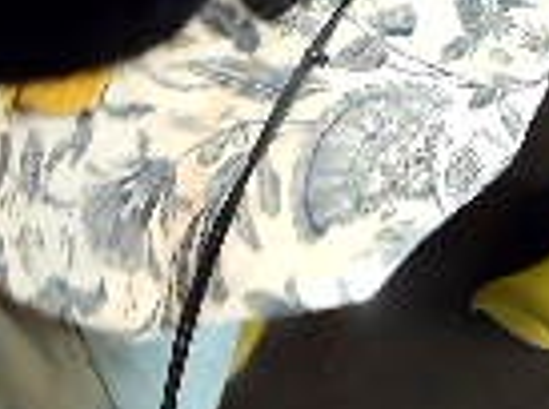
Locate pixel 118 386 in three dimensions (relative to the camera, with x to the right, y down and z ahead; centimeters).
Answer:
(-17.8, 20.6, 28.8)

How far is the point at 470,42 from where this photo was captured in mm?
176

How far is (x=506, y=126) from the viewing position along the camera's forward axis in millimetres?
161

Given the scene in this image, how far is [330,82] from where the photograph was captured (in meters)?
0.19

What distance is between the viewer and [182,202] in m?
0.19

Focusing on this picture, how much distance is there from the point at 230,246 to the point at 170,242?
0.04 meters

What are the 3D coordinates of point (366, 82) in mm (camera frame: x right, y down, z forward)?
(60, -80, 184)

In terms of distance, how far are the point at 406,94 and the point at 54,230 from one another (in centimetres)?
27.3

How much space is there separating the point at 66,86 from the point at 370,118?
252 mm

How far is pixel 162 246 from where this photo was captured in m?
0.19

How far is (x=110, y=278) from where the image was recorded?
0.19 metres

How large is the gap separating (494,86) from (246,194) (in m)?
0.18

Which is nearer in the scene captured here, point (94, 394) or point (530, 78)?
point (530, 78)

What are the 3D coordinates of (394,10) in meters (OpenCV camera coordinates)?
(0.089, -0.147, 0.191)

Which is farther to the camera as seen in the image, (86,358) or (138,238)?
(86,358)

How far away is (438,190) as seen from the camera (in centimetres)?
16.3

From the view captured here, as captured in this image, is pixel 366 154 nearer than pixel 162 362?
Yes

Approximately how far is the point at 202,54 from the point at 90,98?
100 millimetres

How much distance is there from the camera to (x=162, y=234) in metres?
0.19

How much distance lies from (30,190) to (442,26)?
0.36 m

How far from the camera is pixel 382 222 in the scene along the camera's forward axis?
0.544 feet
